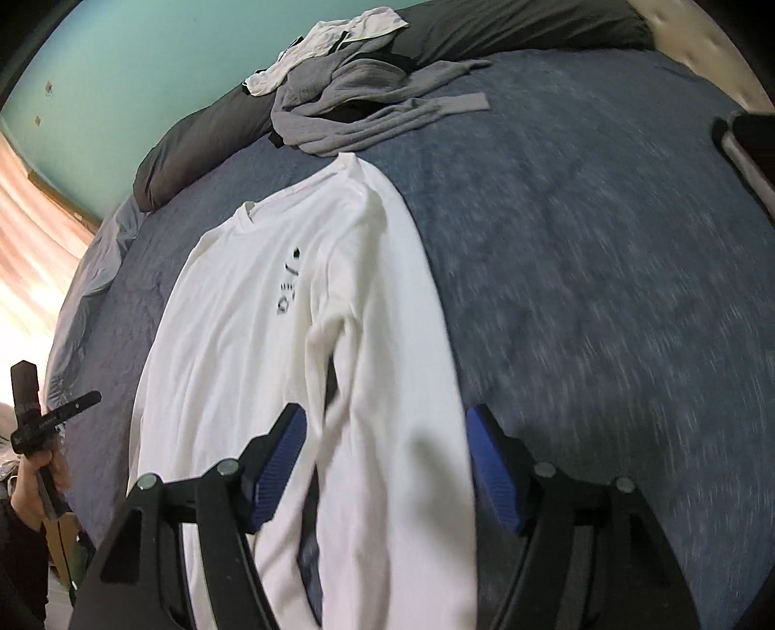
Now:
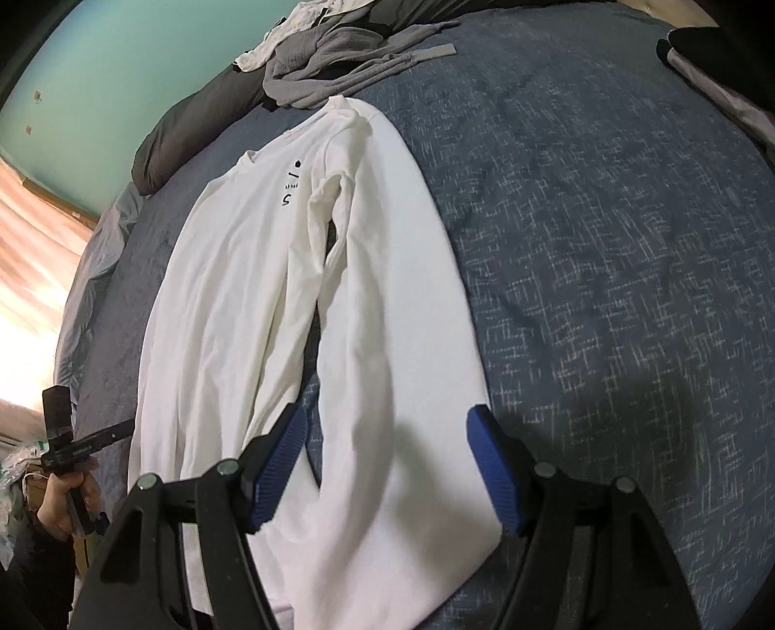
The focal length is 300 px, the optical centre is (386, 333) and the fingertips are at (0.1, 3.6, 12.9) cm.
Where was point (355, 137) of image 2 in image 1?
[368, 241]
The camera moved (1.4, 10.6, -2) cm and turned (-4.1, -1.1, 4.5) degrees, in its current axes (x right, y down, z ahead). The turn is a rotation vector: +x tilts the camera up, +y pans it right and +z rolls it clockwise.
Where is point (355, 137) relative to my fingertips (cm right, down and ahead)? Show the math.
In image 1: (368, 241)
Lens distortion: too large to triangulate
Depth ≈ 25.6 cm
Right of the camera ≈ -3.1 cm
Down from the camera ≈ -19.9 cm
Offset = (right, down, depth) - fingertips = (-3.1, -19.9, 25.6) - (0.1, 3.6, 12.9) = (-3.2, -23.5, 12.7) cm
Between the fingers? no
